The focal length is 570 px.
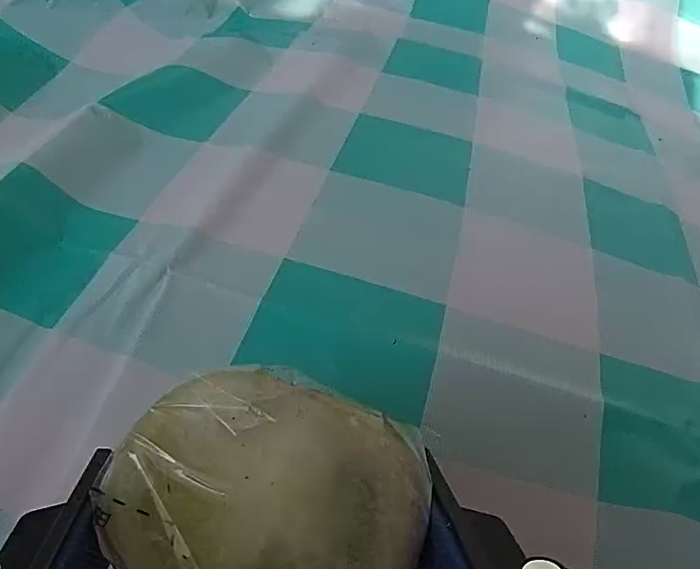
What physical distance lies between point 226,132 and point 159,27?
128mm

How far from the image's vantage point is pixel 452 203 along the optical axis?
0.228m

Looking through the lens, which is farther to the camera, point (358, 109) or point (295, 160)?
point (358, 109)

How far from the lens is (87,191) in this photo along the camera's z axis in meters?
0.200

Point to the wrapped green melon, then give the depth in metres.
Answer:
(264, 525), 0.091 metres

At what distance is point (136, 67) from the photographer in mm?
280

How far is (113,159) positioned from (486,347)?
0.533 feet

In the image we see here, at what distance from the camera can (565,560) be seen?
0.130 metres

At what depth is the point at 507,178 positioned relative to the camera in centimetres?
24.8

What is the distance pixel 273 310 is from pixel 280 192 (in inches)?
2.36

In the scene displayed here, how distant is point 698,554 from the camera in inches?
5.23

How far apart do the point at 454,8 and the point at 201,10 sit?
0.192m

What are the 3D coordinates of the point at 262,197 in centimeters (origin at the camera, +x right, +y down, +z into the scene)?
(-3.3, -3.3, 21.3)

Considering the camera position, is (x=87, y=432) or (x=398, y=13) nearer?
(x=87, y=432)

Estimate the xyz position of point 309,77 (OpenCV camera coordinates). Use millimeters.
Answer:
(-19, -111, 290)

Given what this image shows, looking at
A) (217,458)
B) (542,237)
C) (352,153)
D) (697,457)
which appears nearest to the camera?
(217,458)

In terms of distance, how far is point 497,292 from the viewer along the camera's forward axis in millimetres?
195

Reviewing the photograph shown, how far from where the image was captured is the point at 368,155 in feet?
0.800
